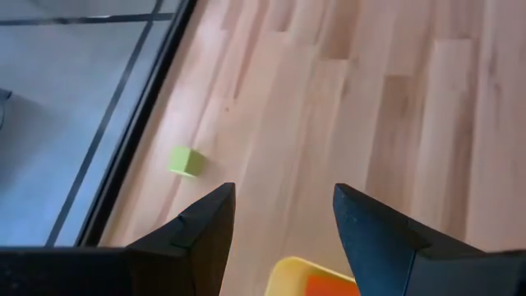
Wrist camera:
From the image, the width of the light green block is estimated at 1.9 inches.
